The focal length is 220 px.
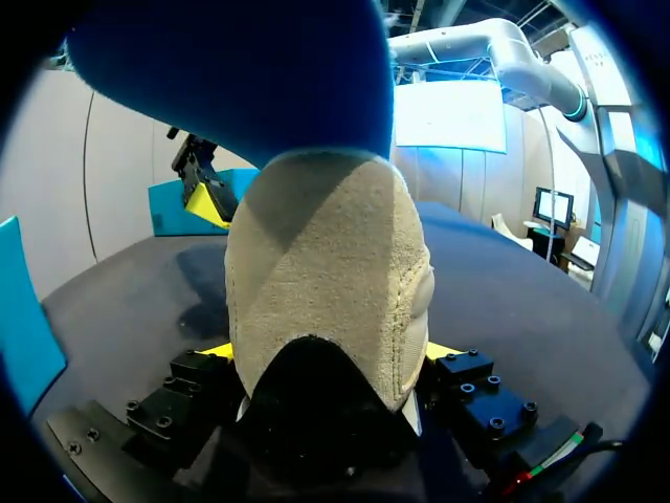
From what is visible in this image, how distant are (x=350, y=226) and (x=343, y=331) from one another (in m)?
0.032

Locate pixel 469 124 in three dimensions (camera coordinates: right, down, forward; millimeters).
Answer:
(1119, -1089, 1325)

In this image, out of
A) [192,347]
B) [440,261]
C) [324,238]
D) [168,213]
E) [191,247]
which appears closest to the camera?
[324,238]

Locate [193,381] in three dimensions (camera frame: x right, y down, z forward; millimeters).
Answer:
(-52, 46, 60)

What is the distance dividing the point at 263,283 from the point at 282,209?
24 mm

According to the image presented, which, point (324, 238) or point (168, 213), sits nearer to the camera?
point (324, 238)

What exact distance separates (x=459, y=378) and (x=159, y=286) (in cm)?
31.3

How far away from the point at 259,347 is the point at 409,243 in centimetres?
6.1

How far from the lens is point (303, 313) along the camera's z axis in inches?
2.59

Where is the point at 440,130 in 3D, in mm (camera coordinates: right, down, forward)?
(922, -1089, 1528)

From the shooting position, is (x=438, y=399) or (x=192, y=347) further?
(x=192, y=347)

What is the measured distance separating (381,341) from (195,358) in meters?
0.074

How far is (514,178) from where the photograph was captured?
1.628 m

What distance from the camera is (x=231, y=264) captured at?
71mm

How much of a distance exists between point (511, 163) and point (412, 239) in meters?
2.523

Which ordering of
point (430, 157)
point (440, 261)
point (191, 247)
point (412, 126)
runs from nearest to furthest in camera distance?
point (440, 261)
point (191, 247)
point (412, 126)
point (430, 157)

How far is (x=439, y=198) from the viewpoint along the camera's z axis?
2041mm

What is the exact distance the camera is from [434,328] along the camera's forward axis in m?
0.163

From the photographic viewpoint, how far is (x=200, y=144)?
0.134m

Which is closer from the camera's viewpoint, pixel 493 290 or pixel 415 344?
pixel 415 344

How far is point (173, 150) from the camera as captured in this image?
1.568 metres

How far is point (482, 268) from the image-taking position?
0.882ft

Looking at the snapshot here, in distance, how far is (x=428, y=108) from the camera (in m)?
1.516
